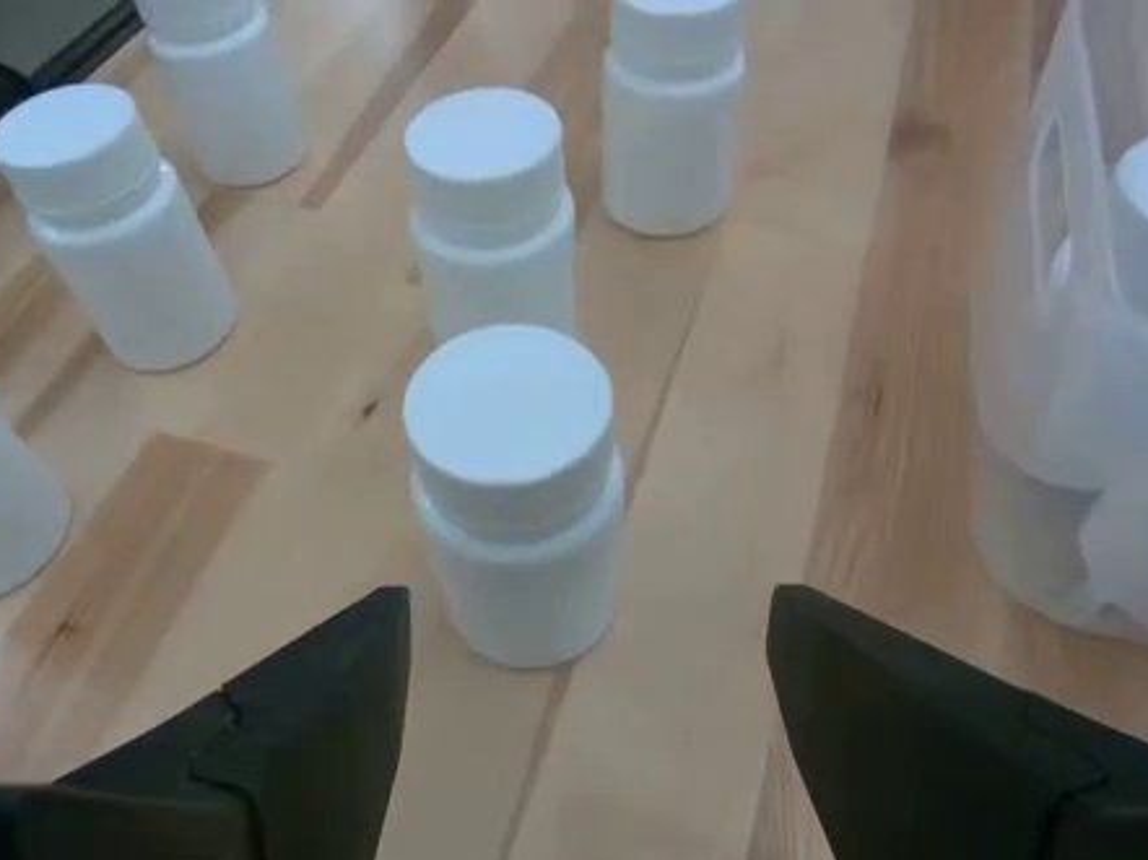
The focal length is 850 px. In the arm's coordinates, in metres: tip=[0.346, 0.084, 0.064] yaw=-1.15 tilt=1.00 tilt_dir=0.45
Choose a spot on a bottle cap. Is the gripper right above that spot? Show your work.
Bottle cap: at (74, 146)
Spot straight below the gripper: (581, 794)
Error right in the image ≈ -0.114 m
Error up in the image ≈ 0.130 m
Image right, in the arm's axes = (cos(yaw), sin(yaw)) = (cos(-1.15), sin(-1.15)) = (0.408, -0.913)
Image up, in the arm's axes = (-sin(yaw), cos(yaw)) = (0.913, 0.408)
Move = error right × image right + error up × image up = -0.114 × (0.408, -0.913) + 0.130 × (0.913, 0.408) = (0.072, 0.157) m
New position = tip + move = (0.346, 0.084) + (0.072, 0.157) = (0.418, 0.241) m
Distance to move = √(0.072² + 0.157²) = 0.173 m
Lined up (within 0.02 m)? 0.173 ≥ 0.02, so no
